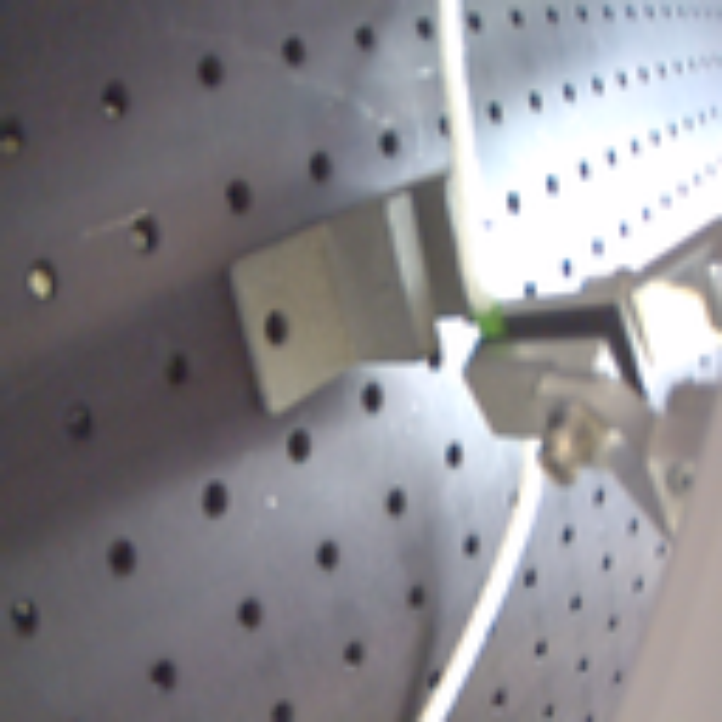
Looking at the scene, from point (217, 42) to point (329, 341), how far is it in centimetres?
6.3

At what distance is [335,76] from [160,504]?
3.75 inches

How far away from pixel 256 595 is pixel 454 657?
71mm

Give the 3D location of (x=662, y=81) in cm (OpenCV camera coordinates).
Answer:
(15.4, -11.1, 27.0)

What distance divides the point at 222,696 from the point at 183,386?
0.059m

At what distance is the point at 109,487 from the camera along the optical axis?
0.397 feet

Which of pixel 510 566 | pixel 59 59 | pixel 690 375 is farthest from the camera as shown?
pixel 690 375

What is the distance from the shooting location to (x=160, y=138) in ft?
0.416

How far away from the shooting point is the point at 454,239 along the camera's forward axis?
14.3 centimetres

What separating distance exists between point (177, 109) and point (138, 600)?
8.6cm

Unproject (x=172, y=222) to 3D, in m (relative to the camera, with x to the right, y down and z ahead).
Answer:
(-0.044, -0.024, 0.129)

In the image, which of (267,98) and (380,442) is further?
(380,442)

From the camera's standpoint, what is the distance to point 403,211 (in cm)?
13.2

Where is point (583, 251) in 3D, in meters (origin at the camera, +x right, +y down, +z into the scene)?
(0.086, -0.034, 0.223)

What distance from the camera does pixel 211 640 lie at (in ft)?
0.442

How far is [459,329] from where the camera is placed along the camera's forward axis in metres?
0.182

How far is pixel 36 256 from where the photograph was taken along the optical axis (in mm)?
111

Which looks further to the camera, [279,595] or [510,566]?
[510,566]

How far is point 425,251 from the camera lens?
0.505 ft

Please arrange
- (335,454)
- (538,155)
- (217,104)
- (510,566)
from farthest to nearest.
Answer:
(538,155) > (510,566) > (335,454) > (217,104)

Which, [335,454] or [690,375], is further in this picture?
[690,375]

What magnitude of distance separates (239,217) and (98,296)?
37 mm

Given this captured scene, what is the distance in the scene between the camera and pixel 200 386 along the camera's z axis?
13.4 centimetres
